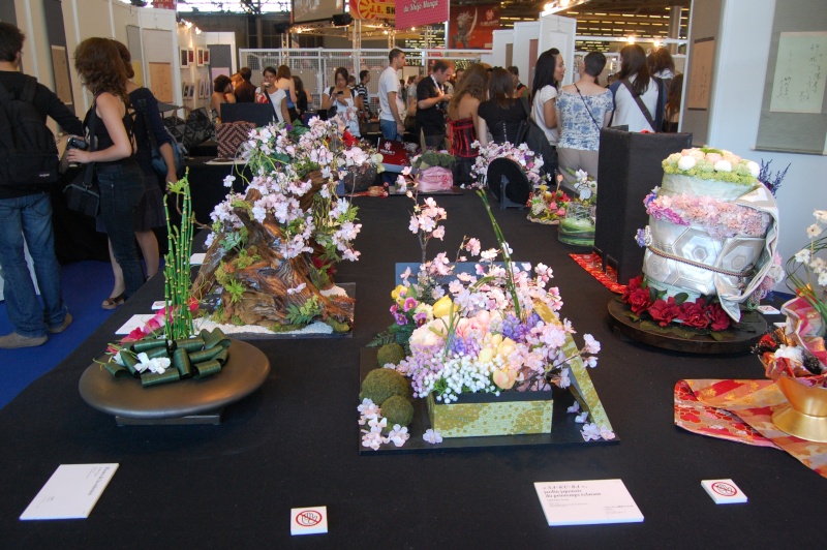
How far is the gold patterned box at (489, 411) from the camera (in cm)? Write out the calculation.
Edges: (428, 416), (552, 414)
Real size ≈ 23.8 cm
Size in pixels = √((552 - 428)² + (416 - 414)²) = 124 px
Focal length ≈ 660 px
Distance from the camera = focal length × real size / size in pixels = 660 × 23.8 / 124 = 126.7 cm
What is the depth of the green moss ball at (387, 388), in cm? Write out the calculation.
Edges: (360, 387), (410, 387)
Real size ≈ 10.3 cm
Size in pixels = 410 - 360 = 50 px
Distance from the camera = focal length × real size / size in pixels = 660 × 10.3 / 50 = 136.0 cm
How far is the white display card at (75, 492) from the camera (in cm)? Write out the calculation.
Edges: (19, 518), (118, 463)
Real size ≈ 18.9 cm
Size in pixels = √((118 - 19)² + (518 - 463)²) = 113 px
Distance from the camera = focal length × real size / size in pixels = 660 × 18.9 / 113 = 110.4 cm
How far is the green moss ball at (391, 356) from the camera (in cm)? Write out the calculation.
Edges: (376, 354), (405, 354)
Real size ≈ 6.6 cm
Size in pixels = 405 - 376 = 29 px
Distance from the camera = focal length × real size / size in pixels = 660 × 6.6 / 29 = 150.2 cm
